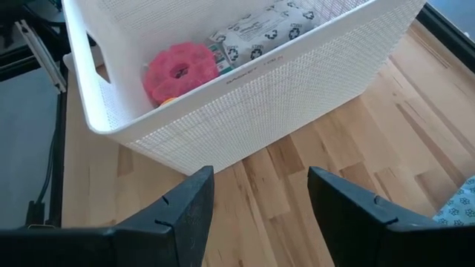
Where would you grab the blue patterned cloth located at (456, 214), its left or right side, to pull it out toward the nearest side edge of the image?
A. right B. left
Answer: A. right
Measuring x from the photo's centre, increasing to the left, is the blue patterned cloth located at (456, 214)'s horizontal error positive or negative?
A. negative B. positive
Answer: A. negative
